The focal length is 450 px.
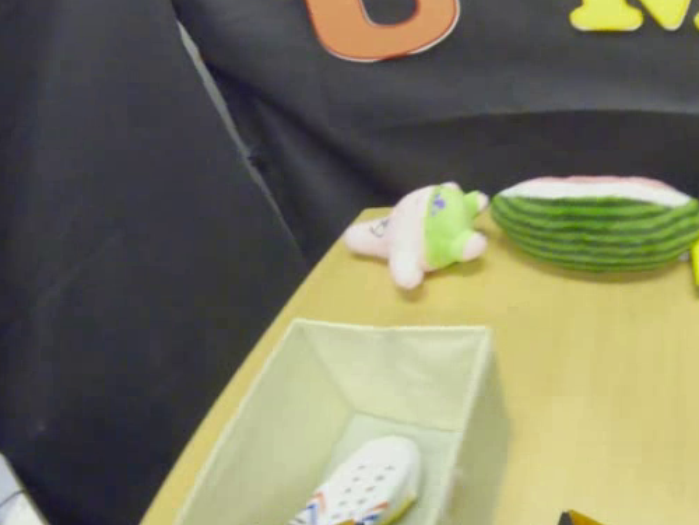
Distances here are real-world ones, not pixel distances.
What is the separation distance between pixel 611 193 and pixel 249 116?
31.79 inches

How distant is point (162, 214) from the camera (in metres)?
0.95

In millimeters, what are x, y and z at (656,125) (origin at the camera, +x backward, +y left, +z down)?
(-611, -494, -304)

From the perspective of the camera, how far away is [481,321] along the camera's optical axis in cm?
58.7

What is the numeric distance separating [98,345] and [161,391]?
0.21 meters

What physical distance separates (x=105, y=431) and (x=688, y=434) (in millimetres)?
1111

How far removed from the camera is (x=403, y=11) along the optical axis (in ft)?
2.26

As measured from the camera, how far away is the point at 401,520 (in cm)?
35.8

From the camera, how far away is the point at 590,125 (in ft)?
2.22

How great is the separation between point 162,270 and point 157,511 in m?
0.63

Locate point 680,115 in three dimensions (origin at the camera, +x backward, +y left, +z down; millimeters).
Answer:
(-577, -524, -326)

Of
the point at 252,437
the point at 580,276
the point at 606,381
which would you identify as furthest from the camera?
the point at 580,276

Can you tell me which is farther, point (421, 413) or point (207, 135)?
point (207, 135)

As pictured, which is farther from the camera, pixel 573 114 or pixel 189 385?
pixel 189 385

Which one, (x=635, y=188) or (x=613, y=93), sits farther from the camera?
(x=613, y=93)

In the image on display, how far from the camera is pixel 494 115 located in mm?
752

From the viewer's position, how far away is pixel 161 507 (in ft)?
1.53

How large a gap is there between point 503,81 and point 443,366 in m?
0.61

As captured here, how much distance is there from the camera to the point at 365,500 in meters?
0.33

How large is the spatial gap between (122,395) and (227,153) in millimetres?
675

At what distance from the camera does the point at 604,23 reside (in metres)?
0.55

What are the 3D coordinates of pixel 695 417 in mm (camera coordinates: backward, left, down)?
(-331, -348, 169)

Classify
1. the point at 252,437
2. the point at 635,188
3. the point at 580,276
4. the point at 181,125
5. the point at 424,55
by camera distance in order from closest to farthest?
the point at 252,437
the point at 635,188
the point at 580,276
the point at 424,55
the point at 181,125
